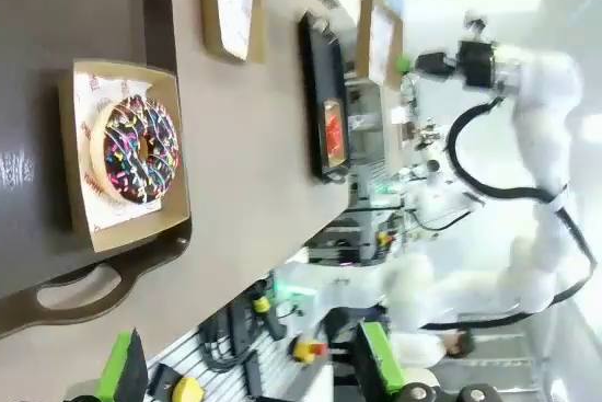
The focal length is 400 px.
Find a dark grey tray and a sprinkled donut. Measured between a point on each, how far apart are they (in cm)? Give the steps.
Dark grey tray: pixel (2, 13), depth ≈ 23.1 cm
Sprinkled donut: pixel (134, 172), depth ≈ 31.7 cm
Gap in the image plane ≈ 14.8 cm
Depth gap = 31.7 − 23.1 = 8.6 cm
Distance = √(gap in the image plane² + depth gap²) = √(14.8² + 8.6²) = 17.1 cm
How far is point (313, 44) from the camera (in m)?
0.868
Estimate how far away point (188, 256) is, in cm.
44.8
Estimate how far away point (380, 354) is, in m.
0.111
